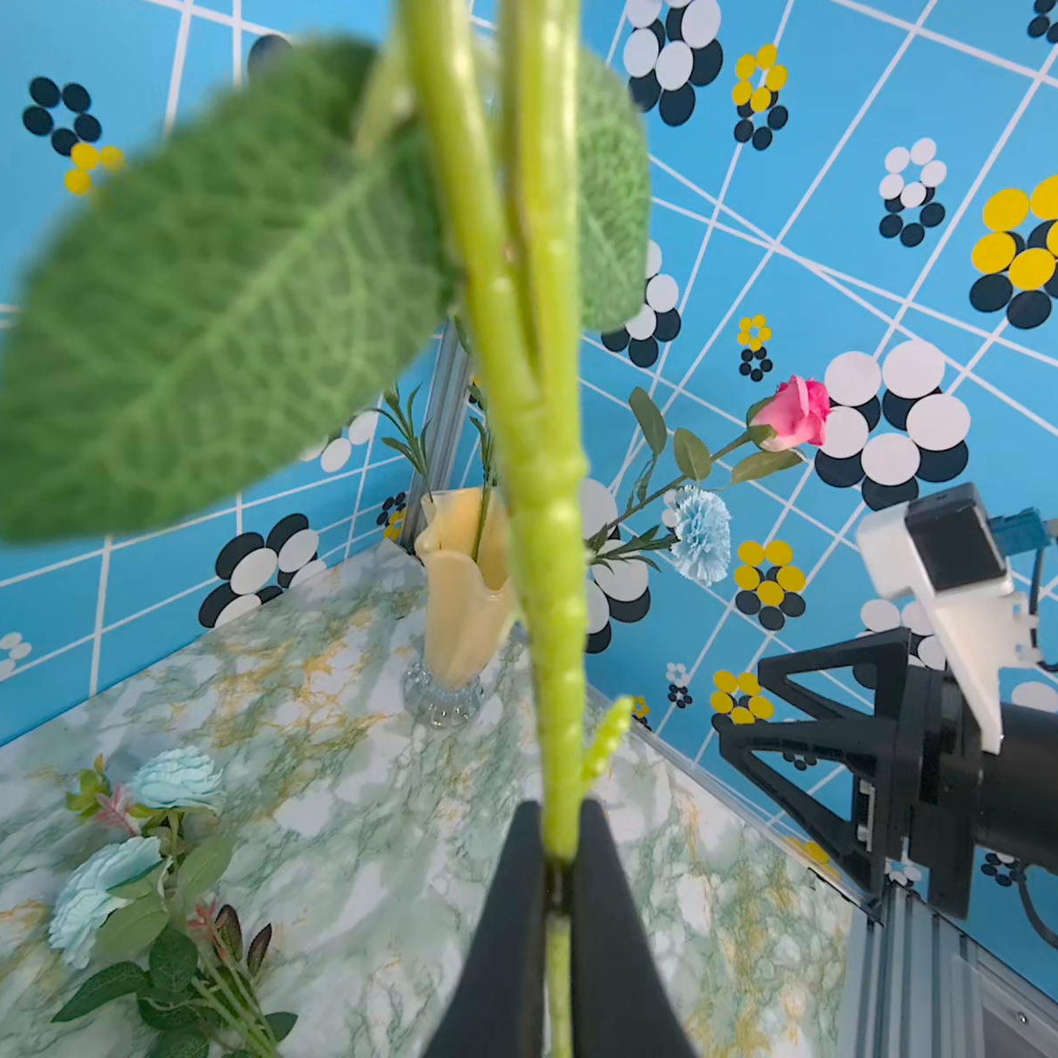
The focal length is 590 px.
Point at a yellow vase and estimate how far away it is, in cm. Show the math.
Position in the image: (468, 604)
Opposite edges: (458, 490), (474, 679)
Size in the image = √((474 - 458)² + (679 - 490)²) = 190 px
Real size ≈ 18.9 cm
Depth = focal length × real size / size in the image = 590 × 18.9 / 190 = 58.7 cm
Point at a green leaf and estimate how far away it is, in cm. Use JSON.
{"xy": [122, 979], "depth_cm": 39.9}
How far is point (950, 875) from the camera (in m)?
0.224
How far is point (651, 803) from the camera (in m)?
0.664
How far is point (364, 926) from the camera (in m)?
0.488
